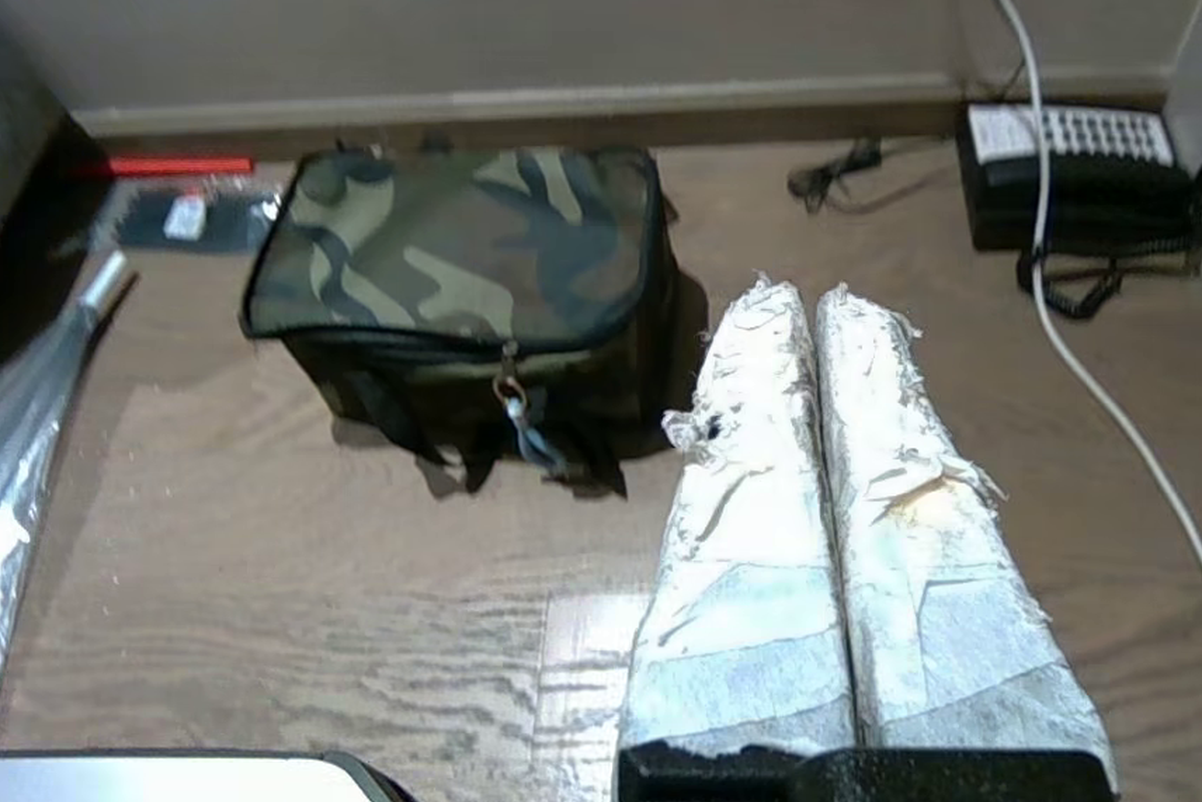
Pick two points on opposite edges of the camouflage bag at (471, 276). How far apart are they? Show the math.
True size ≈ 29.1 cm
Endpoints: (471, 149), (471, 490)
Size in the image = 490 - 149 = 341 px
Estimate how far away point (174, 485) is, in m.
0.806
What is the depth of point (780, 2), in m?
0.837
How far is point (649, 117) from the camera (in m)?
0.940
